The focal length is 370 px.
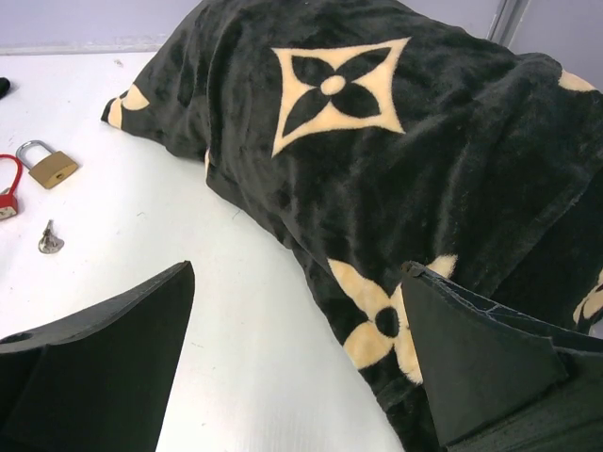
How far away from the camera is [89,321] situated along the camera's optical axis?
0.282 feet

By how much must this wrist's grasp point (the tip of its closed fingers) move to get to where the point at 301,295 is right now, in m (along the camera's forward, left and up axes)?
(0.282, -0.003, -0.063)

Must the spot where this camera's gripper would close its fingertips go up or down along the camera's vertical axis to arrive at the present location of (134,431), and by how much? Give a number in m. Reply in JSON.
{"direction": "down", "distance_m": 0.037}

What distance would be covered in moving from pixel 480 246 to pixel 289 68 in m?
0.233

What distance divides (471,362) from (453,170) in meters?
0.212

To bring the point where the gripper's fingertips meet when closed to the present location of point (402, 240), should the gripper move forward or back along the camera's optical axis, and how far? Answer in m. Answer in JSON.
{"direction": "forward", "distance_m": 0.139}

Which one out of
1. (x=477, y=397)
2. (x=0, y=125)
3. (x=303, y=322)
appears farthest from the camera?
(x=0, y=125)

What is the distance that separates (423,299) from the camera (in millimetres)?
123

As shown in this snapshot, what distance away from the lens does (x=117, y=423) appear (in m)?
0.087

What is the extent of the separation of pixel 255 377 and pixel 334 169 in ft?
0.758

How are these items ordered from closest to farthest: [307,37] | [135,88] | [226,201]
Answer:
[307,37] < [226,201] < [135,88]

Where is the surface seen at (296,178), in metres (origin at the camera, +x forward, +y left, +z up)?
(0.344, 0.005, 0.045)

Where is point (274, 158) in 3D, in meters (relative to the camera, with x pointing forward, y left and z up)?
(0.360, 0.026, 0.067)

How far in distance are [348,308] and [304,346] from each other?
0.289ft

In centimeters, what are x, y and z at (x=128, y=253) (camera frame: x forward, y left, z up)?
(47.5, 22.4, -3.5)

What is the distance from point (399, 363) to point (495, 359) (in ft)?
0.833

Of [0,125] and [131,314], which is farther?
[0,125]

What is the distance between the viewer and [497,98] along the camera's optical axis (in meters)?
0.283

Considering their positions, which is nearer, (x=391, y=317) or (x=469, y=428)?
(x=469, y=428)

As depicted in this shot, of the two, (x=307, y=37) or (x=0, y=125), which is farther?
(x=0, y=125)

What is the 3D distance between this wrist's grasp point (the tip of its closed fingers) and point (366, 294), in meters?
0.182

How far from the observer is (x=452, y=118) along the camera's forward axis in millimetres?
282

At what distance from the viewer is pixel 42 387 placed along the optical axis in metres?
0.062

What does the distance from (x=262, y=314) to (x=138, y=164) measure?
12.42 inches

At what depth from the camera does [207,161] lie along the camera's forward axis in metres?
0.480

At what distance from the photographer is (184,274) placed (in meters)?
0.137

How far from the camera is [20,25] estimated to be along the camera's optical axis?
2.301 ft
